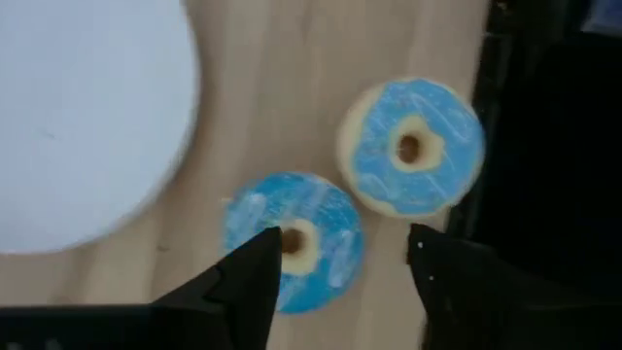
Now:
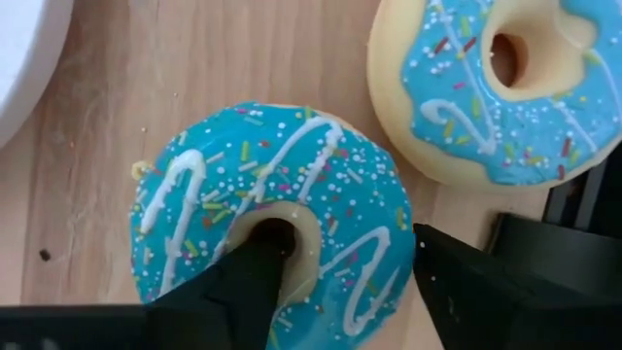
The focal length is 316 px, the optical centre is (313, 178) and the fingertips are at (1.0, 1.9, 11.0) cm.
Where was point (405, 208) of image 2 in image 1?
[357, 221]
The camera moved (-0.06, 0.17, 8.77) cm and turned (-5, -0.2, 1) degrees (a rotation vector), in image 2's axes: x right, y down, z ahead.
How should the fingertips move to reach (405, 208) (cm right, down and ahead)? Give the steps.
In image 1: (357, 221)
Lens distortion: small
Corrected for the turn = (357, 221) rotated by (5, 0.2, -1) degrees = (358, 192)
Parallax in x = 358 − 405 = -47 px
Pixels from centre = 358 − 313 = 45 px
Depth = (focal length × move right − pixels from centre × move ahead) ÷ parallax = (316 × (-0.06) − 45 × 8.77) ÷ (-47) = (-18.96 − 394.65) ÷ (-47) = -413.61 ÷ (-47) = 8.8 cm
Right of the camera = (x − centre x) × depth ÷ focal length = (405 − 313) × 8.8 ÷ 316 = 2.6 cm
Down from the camera = (y − centre y) × depth ÷ focal length = (208 − 178) × 8.8 ÷ 316 = 0.8 cm
From the fingertips = (right, down, depth) − fingertips = (2.6, 0.8, 8.8) − (1.0, 1.9, 11.0) = (1.6, -1.1, -2.2) cm
Would the fingertips close on that exact spot? maybe
